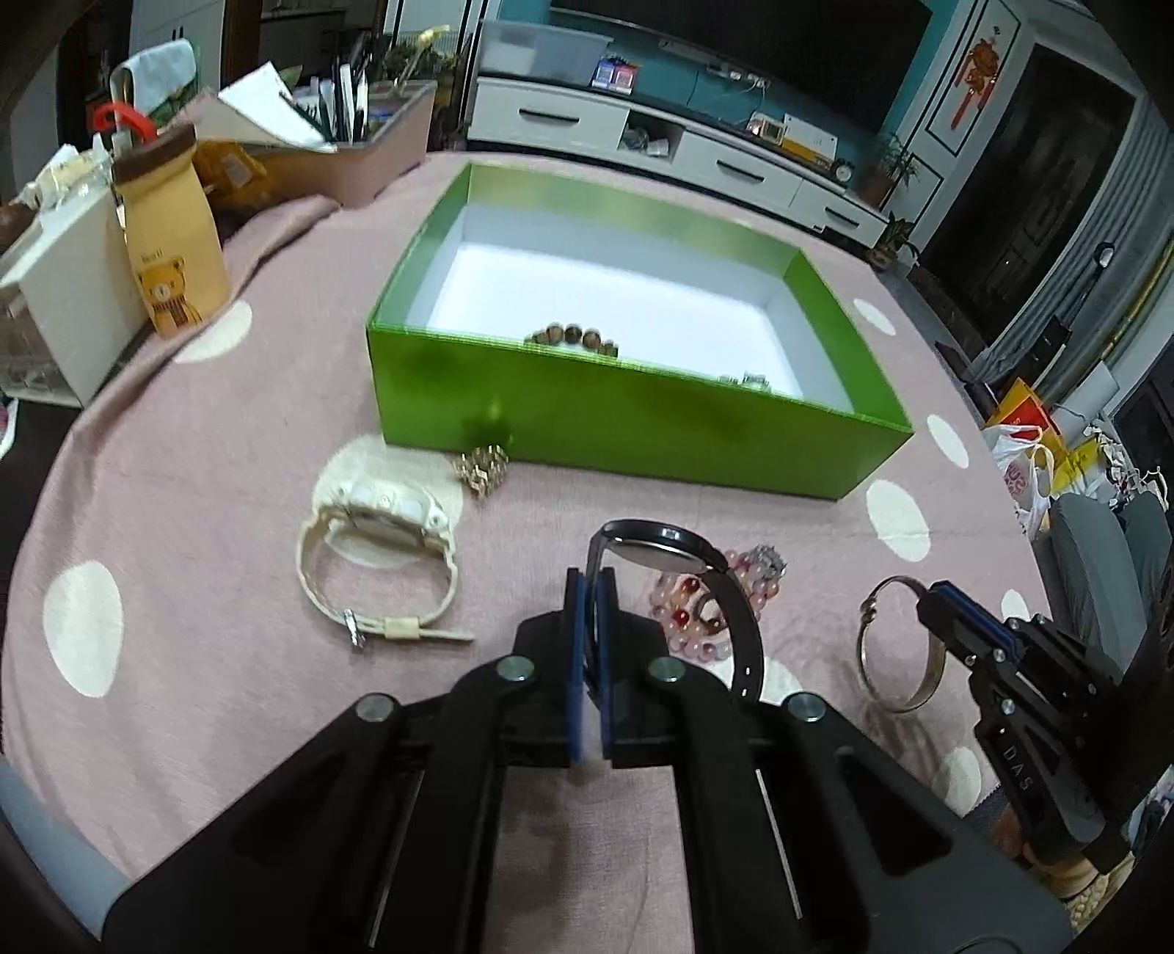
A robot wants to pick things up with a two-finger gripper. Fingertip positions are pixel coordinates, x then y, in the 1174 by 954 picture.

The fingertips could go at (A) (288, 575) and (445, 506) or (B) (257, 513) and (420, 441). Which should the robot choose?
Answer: A

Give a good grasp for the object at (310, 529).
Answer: [[291, 616], [471, 528]]

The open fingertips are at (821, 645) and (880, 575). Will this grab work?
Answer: Yes

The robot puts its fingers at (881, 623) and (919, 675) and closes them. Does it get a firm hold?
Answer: No

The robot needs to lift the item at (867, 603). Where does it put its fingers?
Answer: [[867, 578], [914, 718]]

